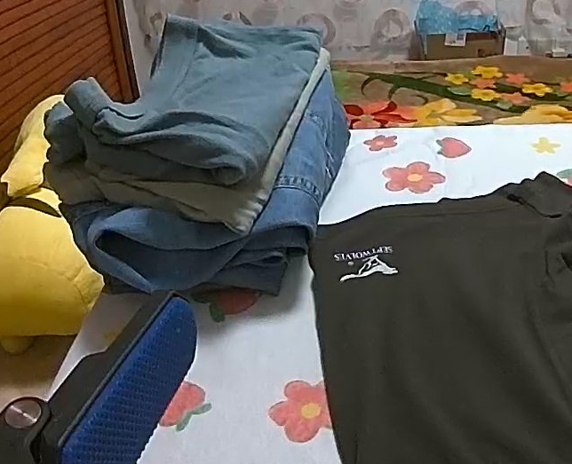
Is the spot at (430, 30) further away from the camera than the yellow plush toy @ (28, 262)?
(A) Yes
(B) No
A
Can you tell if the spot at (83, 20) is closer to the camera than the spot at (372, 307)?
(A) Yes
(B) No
B
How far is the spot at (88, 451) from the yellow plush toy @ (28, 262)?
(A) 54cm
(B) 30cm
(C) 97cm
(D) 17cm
A
